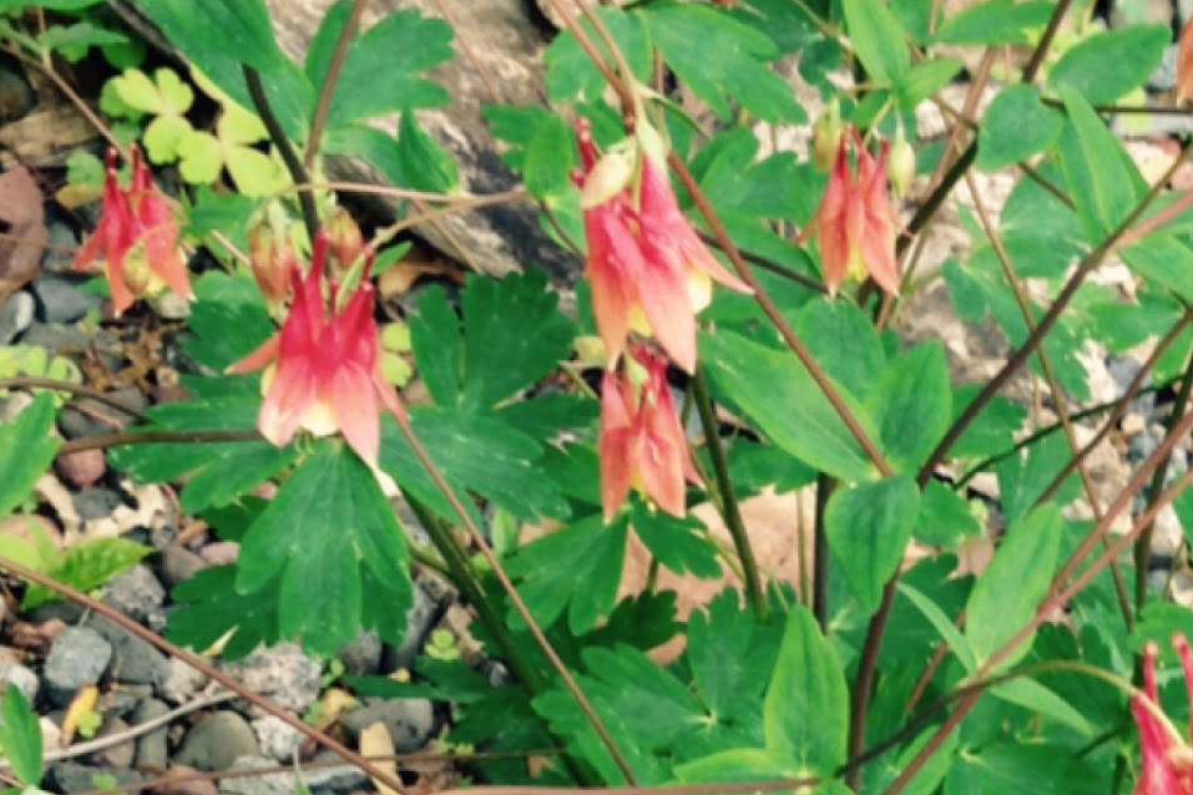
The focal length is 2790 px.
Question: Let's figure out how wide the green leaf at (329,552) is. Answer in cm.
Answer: 3.4 cm

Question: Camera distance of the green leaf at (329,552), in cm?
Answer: 47.0 cm

